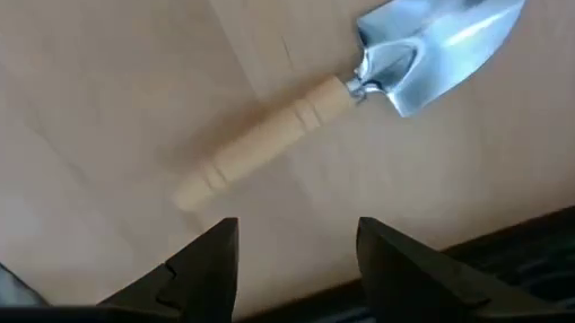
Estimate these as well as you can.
[request] how far left right up down to get on the silver trowel at (372, 71)
In inches, please. Format: JSON Positive means right and down.
[reply] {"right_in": 1.5, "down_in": -1.6}
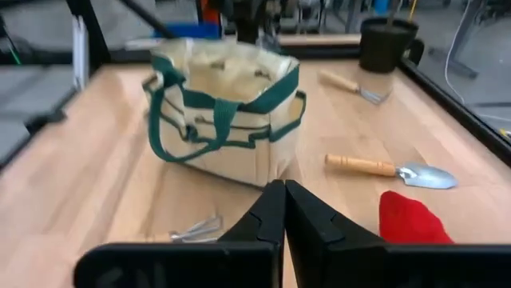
[request] how far left right up down to get on the gloves at (411, 220)
In inches, please. Format: JSON Positive means right and down.
[reply] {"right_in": 5.4, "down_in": 3.8}
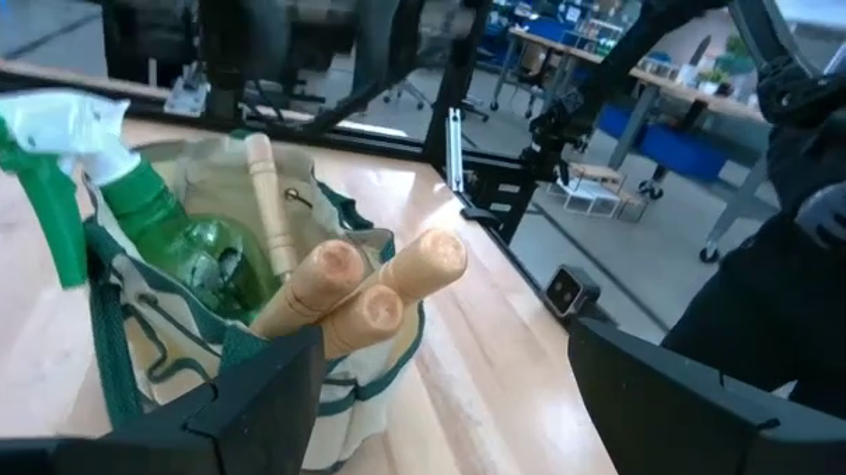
[request] how far left right up down to get on the bag at (349, 393)
In inches, please. Format: JSON Positive means right and down.
[reply] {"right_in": -1.3, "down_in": 2.8}
